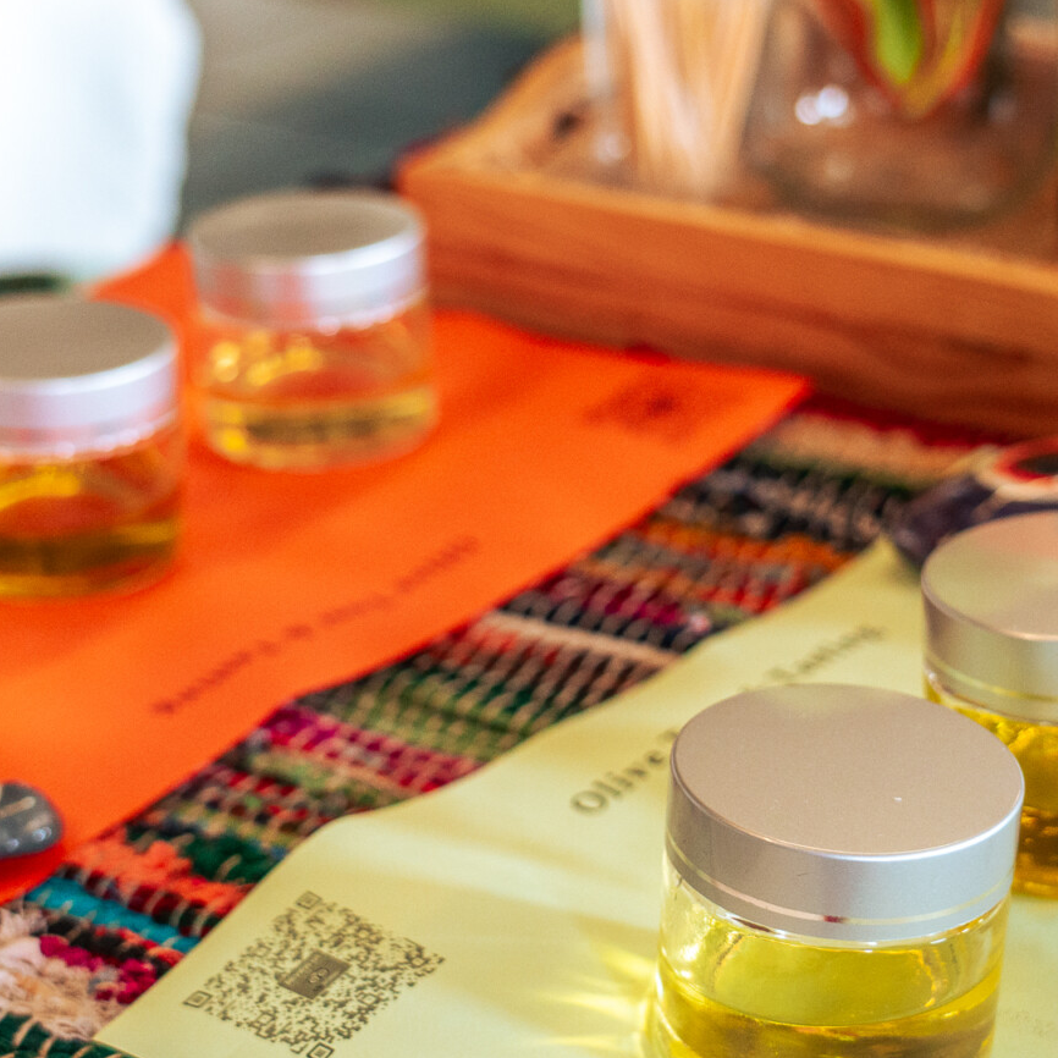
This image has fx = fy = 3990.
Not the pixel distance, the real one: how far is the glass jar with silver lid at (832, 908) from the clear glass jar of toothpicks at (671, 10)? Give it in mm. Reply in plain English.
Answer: A straight line from the glass jar with silver lid at (832, 908) to the clear glass jar of toothpicks at (671, 10) would be 342 millimeters long.
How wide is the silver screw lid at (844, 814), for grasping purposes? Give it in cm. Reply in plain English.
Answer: The silver screw lid at (844, 814) has a width of 5.3 centimeters.
